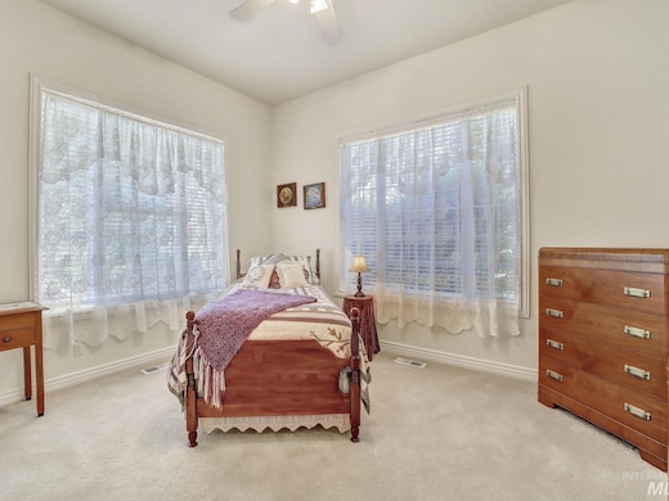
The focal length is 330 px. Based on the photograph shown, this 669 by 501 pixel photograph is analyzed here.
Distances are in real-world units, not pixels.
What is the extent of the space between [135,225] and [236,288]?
110 cm

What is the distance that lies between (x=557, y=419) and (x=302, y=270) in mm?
2303

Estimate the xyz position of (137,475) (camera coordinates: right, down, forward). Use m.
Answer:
(-1.00, 1.13, 1.59)

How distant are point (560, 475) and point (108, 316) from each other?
3.30 m

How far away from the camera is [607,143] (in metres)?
2.63

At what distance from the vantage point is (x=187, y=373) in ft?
6.09

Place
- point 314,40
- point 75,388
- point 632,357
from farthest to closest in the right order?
1. point 314,40
2. point 75,388
3. point 632,357

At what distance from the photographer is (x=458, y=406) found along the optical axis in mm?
2464

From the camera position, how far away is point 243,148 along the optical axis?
405 centimetres

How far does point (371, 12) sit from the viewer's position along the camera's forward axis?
2633 mm

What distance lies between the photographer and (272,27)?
276cm

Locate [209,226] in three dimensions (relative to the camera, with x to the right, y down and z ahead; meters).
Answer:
(-1.43, -0.27, 3.58)

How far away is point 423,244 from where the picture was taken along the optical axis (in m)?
3.36

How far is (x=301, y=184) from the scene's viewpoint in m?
4.20

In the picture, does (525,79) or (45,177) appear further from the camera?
(525,79)

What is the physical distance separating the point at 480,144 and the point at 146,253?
3.24m

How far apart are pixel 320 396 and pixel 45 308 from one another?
1.91 m

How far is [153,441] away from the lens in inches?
74.1

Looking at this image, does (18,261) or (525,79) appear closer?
(18,261)

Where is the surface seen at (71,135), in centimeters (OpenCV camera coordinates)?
(-215, -94, 246)

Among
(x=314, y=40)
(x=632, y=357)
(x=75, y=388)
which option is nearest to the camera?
(x=632, y=357)

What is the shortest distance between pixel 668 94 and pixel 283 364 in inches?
123

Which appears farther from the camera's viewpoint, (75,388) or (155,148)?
(155,148)
